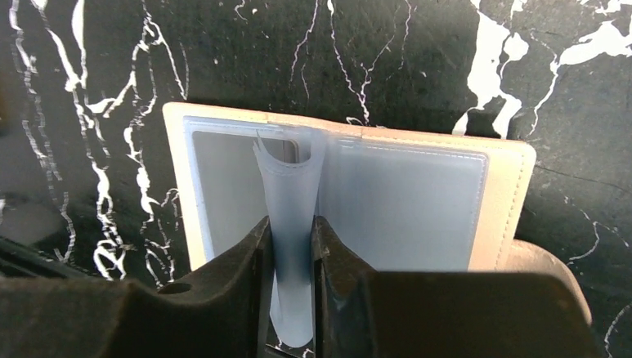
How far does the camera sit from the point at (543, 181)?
13.5 cm

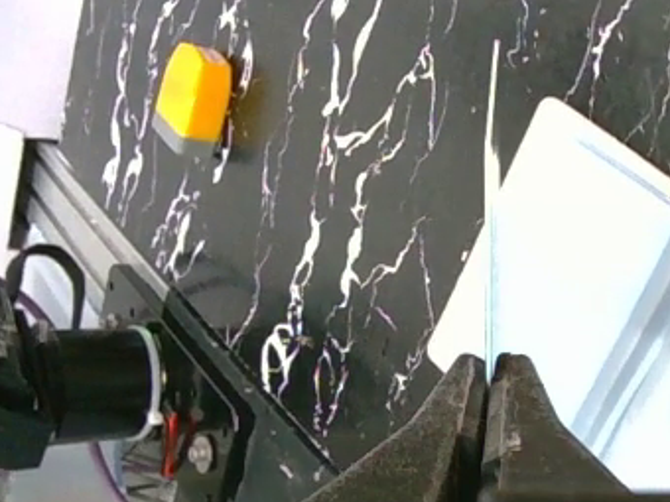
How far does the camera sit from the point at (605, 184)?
24.6 cm

